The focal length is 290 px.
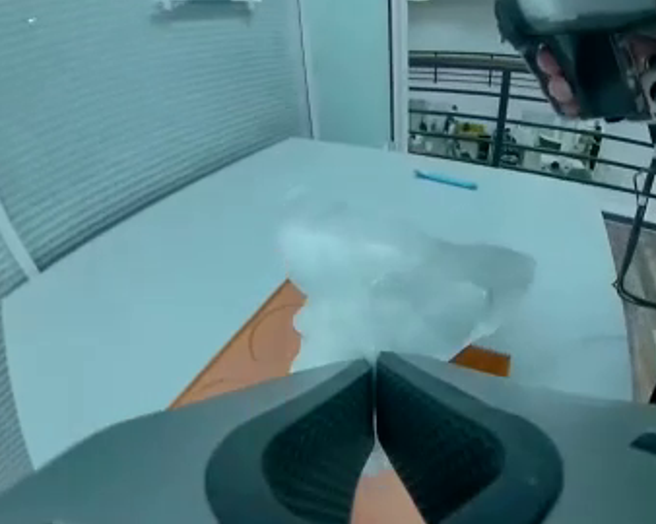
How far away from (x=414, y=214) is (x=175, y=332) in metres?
0.464

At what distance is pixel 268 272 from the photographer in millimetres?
493

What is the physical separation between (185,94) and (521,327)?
0.955m

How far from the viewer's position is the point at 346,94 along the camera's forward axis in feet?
4.471

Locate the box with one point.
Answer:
(233, 360)

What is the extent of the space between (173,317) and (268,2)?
40.13 inches

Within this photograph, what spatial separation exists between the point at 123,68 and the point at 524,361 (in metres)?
0.984

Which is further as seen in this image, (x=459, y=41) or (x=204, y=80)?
(x=459, y=41)

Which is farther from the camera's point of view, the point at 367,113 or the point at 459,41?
the point at 459,41

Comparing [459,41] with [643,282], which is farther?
[459,41]

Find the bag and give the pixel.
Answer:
[398, 284]

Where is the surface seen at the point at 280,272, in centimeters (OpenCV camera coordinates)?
(-7.8, 1.8, 49.2)

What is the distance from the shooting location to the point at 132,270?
21.22 inches

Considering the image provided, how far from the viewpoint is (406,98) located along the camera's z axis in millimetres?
1779

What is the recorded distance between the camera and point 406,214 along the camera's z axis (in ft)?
1.863

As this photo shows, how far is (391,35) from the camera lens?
1.488 m

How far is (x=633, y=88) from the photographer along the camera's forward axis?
3.77 inches

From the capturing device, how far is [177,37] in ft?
2.072

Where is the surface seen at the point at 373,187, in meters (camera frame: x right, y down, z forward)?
(0.107, -0.177, 0.677)
